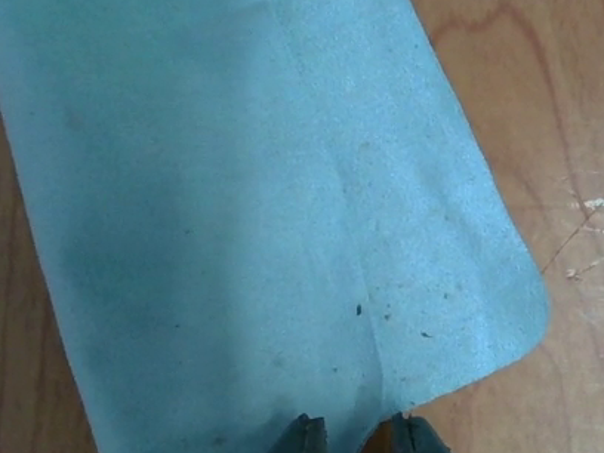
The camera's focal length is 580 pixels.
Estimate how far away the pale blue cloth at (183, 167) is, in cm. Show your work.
True size ≈ 7.9 cm
Opposite edges: (30, 217), (447, 83)
Size in pixels = √((447 - 30)² + (217 - 83)²) = 438 px
Depth = focal length · true size / size in pixels = 580 · 7.9 / 438 = 10.5 cm
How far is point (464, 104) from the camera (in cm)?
10.4
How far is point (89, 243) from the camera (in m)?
0.101
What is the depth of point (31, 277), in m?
0.103
